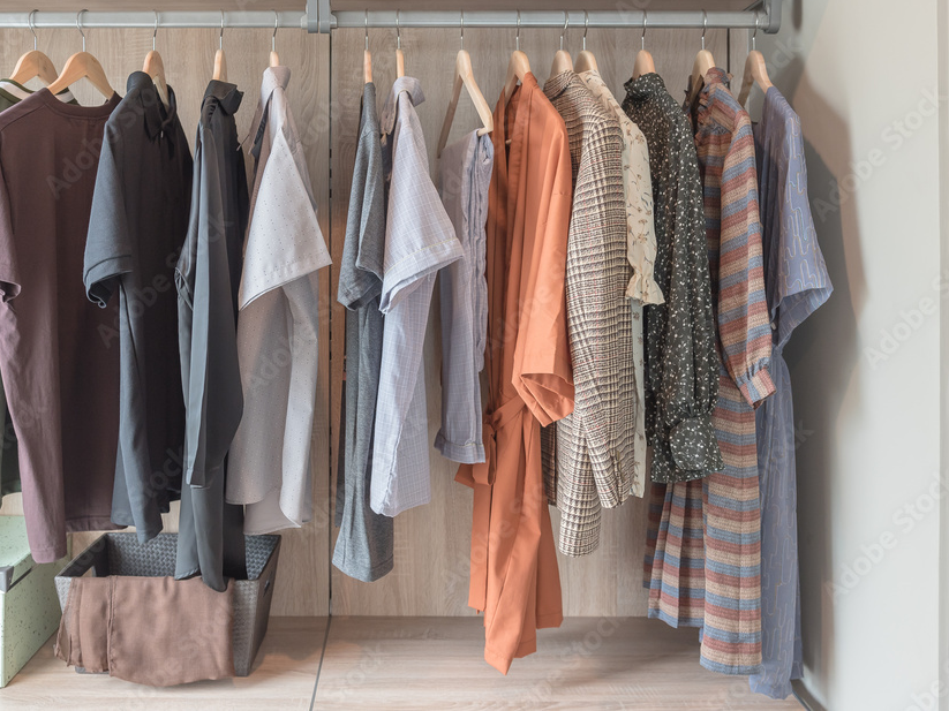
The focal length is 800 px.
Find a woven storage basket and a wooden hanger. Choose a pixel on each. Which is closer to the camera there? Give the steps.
Woven storage basket: at (162, 565), depth ≈ 172.3 cm
Wooden hanger: at (474, 97), depth ≈ 138.1 cm
Depths: 138.1 < 172.3
Answer: wooden hanger
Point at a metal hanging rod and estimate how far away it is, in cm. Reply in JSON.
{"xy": [336, 22], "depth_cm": 150.3}
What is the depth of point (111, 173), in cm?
127.9
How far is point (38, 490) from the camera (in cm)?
132.6
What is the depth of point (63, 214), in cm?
139.8
